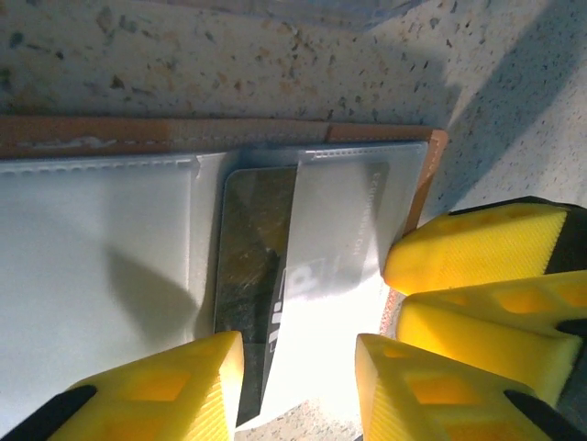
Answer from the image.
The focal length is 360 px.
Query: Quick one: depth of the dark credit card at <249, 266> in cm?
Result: 9 centimeters
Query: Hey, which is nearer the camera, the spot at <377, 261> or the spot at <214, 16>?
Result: the spot at <214, 16>
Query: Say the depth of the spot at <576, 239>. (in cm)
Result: 12 centimeters
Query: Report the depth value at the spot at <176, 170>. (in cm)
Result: 7 centimeters
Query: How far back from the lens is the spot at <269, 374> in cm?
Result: 12 centimeters
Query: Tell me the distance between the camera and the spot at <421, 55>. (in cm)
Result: 11 centimeters
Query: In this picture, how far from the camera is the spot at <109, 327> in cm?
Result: 8 centimeters
